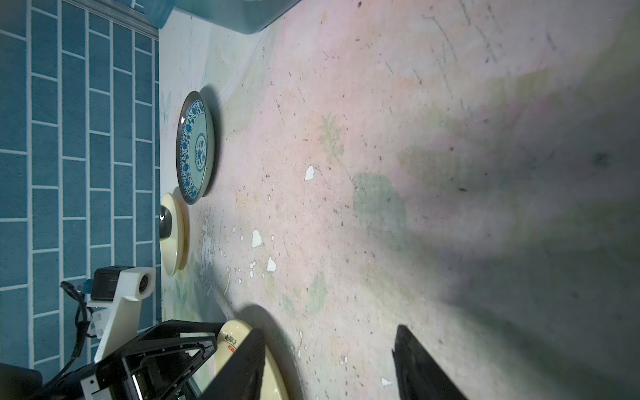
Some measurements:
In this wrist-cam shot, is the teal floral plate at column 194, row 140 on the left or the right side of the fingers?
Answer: left
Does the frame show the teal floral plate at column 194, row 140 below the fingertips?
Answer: no
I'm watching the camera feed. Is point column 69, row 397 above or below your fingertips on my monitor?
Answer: below
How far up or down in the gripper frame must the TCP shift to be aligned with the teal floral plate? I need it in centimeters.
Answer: up 1.5
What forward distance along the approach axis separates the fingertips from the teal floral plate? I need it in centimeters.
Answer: 30.4
